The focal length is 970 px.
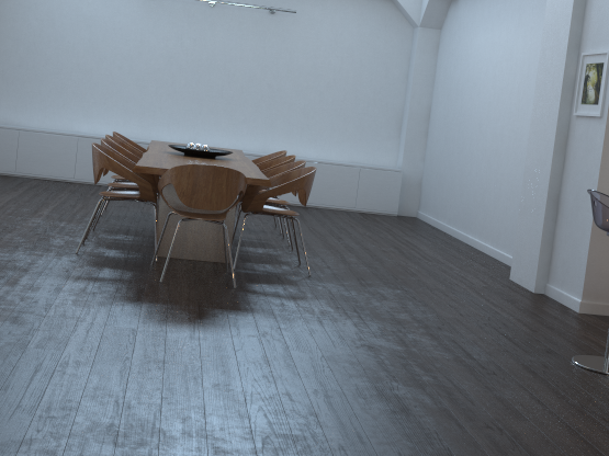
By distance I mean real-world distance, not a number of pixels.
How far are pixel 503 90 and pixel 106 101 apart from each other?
5371mm

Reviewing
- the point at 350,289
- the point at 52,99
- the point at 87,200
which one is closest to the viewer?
the point at 350,289

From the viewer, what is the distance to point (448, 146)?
12054mm

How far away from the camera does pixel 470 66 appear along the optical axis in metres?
11.4

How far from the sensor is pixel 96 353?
472 centimetres

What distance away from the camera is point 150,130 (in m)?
12.9

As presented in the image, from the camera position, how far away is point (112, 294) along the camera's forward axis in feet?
19.9

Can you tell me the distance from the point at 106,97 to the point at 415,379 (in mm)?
8812

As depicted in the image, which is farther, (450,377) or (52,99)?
(52,99)

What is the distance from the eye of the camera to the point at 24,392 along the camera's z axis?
4.00 meters

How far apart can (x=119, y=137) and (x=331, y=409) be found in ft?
19.2

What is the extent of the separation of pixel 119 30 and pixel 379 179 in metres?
3.96

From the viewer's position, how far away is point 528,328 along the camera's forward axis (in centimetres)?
658

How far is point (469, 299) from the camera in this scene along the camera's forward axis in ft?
24.3

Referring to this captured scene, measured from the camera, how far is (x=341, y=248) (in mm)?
9350

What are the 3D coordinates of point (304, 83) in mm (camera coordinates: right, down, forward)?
(1, -1953, 13082)

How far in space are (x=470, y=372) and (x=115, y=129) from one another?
338 inches

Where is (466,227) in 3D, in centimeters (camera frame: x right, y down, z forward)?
(183, -1, 1101)

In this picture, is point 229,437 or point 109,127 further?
point 109,127

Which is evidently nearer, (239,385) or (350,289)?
(239,385)

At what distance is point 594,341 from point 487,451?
2684 mm

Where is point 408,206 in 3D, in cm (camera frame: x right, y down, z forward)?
(141, -29, 1319)

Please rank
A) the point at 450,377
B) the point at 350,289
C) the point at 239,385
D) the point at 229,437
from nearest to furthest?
the point at 229,437
the point at 239,385
the point at 450,377
the point at 350,289
